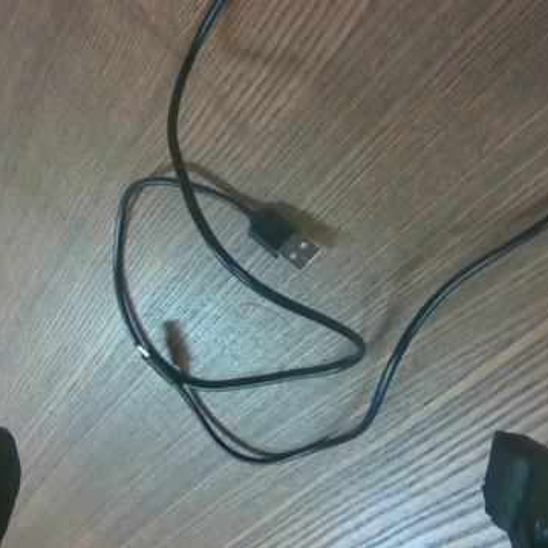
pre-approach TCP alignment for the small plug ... Right by 0.5cm, up by 0.5cm
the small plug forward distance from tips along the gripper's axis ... 11.4cm
